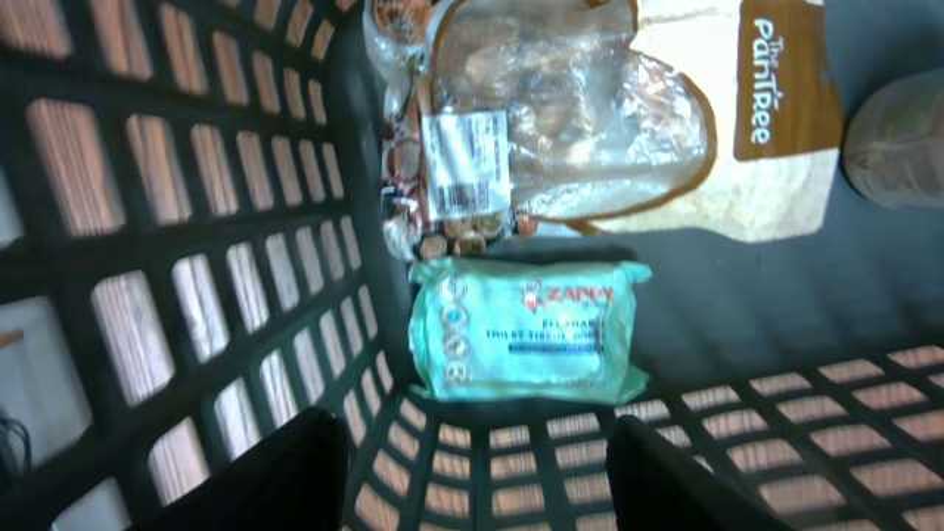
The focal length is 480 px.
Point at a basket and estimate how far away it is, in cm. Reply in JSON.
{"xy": [204, 294], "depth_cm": 12.3}
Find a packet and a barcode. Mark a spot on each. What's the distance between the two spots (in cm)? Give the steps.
Packet: at (519, 326), depth: about 24.1 cm
Barcode: at (460, 198), depth: about 23.5 cm
Gap in the image plane: about 7.0 cm
Depth gap = 24.1 - 23.5 = 0.6 cm
Total distance = sqrt(gap in the image plane^2 + depth gap^2) = sqrt(7.0^2 + 0.6^2) = 7.0 cm
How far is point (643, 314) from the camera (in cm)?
26.5
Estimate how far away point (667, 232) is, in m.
0.26
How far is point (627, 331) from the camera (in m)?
0.25
